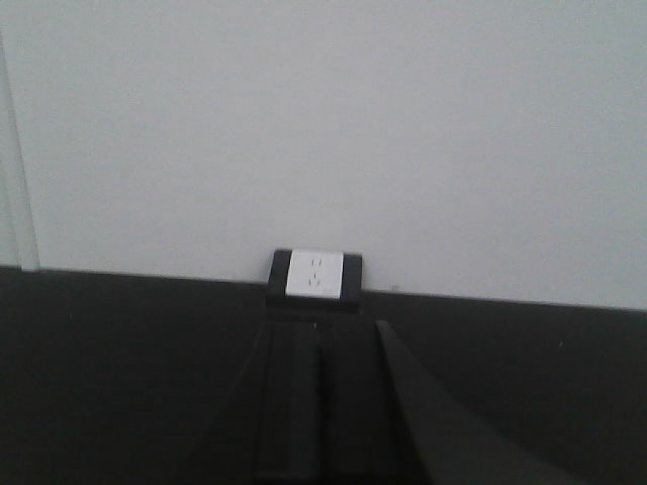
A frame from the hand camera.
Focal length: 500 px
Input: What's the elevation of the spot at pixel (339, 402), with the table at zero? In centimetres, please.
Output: Roughly 32.9 centimeters
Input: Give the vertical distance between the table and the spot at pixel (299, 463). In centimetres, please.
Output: Roughly 33.2 centimeters
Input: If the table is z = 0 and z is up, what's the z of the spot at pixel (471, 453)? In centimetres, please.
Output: Roughly 33.6 centimeters
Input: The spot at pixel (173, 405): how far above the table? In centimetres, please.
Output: Roughly 0.0 centimeters
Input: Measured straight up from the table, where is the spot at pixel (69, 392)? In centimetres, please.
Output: Roughly 0.0 centimeters
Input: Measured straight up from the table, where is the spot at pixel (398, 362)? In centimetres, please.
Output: Roughly 33.0 centimeters
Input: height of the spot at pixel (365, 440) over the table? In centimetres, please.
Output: Roughly 33.0 centimeters
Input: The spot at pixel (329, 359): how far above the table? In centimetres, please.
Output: Roughly 32.8 centimeters
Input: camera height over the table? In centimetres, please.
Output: Roughly 39.0 centimeters
